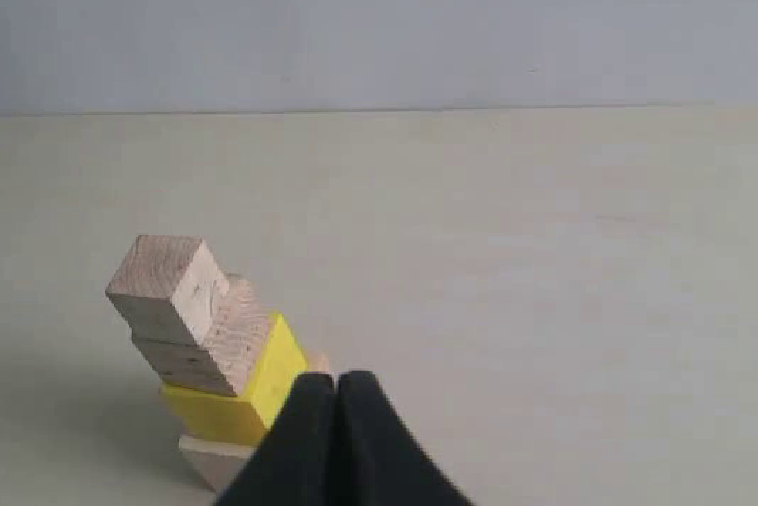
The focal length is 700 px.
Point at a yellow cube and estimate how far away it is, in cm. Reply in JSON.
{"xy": [239, 420], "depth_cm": 40.3}
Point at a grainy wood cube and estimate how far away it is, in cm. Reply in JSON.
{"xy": [166, 289], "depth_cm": 32.9}
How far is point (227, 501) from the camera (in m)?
0.078
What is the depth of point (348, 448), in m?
0.094
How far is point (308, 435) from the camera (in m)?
0.093
